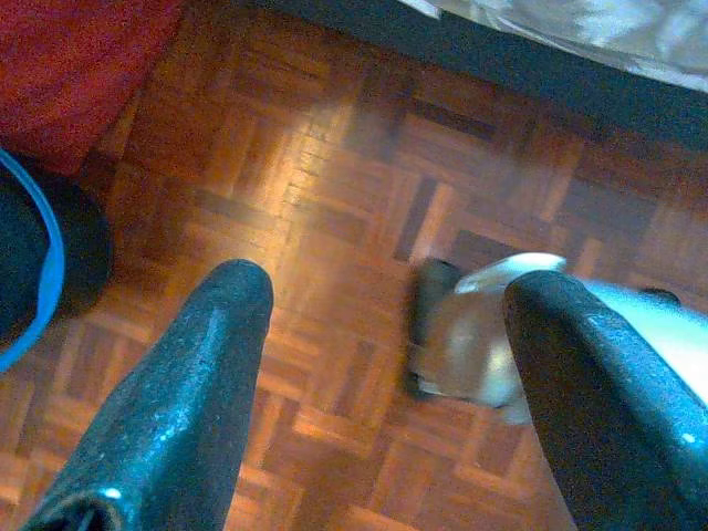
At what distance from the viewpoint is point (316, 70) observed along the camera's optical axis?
2.127ft

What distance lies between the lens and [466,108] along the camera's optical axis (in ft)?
2.073

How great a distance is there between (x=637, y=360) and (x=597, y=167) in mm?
655

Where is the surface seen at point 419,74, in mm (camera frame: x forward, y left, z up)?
(631, -95, 273)

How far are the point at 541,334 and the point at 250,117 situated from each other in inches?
25.65

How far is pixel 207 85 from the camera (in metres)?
0.658

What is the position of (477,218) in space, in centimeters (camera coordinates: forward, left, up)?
(64.4, -18.0, 6.8)

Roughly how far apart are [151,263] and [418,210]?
1.362 feet

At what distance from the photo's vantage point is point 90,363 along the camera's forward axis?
71.3 cm

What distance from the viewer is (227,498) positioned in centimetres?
7.3

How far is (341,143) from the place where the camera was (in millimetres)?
653

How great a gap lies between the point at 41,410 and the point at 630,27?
0.924 m

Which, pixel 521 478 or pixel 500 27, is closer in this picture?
pixel 500 27

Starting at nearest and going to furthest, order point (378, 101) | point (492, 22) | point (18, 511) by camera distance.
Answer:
point (492, 22), point (378, 101), point (18, 511)

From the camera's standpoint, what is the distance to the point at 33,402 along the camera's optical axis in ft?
2.354

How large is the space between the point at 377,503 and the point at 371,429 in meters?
0.121

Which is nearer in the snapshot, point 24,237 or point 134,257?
point 24,237

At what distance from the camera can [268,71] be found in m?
0.651

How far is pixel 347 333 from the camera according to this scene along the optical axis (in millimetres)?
670

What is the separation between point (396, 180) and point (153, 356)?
0.609 metres

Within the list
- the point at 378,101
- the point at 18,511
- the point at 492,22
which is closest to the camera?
the point at 492,22

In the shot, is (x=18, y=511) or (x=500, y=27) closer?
(x=500, y=27)

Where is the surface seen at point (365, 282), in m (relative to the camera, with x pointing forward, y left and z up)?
(0.663, -0.018, -0.025)
